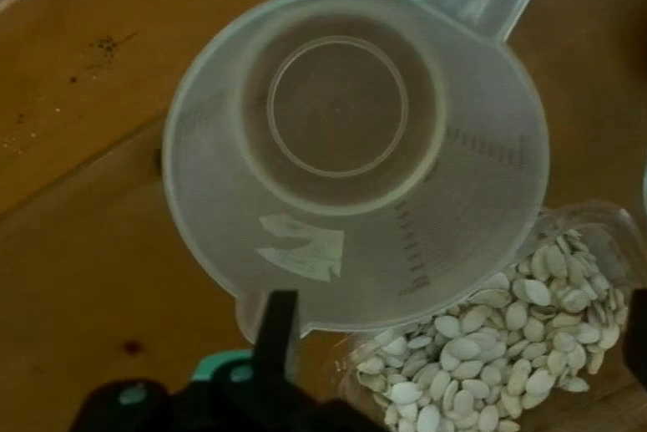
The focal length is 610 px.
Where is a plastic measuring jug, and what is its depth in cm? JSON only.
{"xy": [356, 144], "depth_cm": 33.3}
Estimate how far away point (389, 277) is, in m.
0.268
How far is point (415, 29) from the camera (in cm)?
28.8
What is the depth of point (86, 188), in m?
0.333
